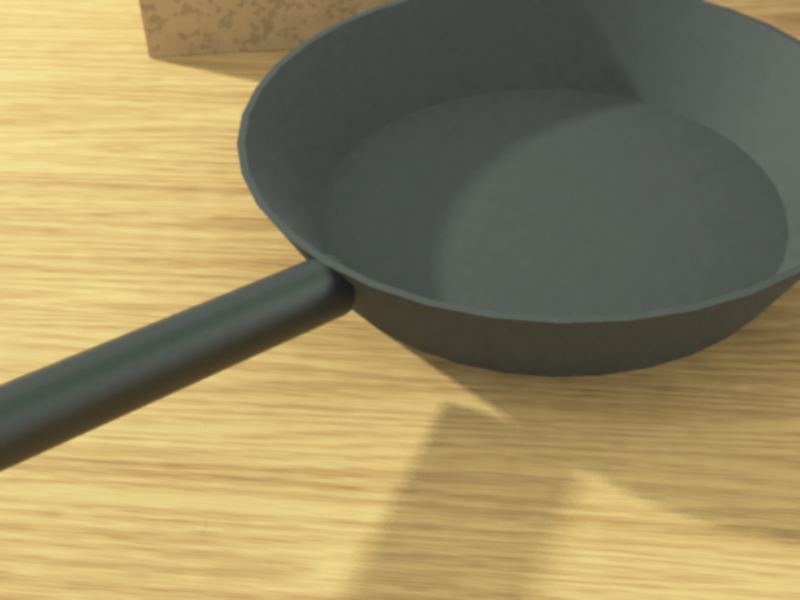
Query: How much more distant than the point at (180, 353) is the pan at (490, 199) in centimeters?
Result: 14 centimetres.
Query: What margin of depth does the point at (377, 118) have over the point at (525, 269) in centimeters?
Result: 8 centimetres.
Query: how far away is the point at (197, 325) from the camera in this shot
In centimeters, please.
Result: 37 centimetres.
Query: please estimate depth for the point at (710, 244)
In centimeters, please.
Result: 48 centimetres.
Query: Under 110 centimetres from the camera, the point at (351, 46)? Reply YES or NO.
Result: YES.
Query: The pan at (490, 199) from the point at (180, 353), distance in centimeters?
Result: 18 centimetres.
